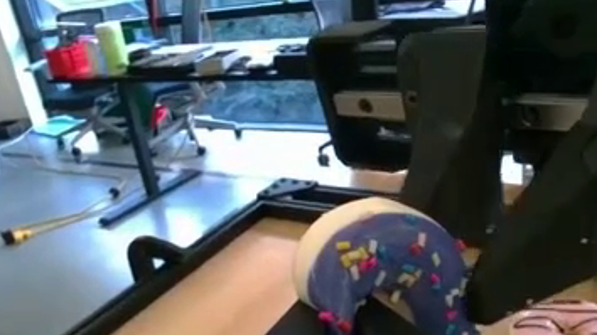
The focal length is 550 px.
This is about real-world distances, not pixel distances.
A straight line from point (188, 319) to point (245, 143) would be 400 centimeters long.
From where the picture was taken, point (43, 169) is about 448 centimeters away.
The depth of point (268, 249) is 64 centimeters.
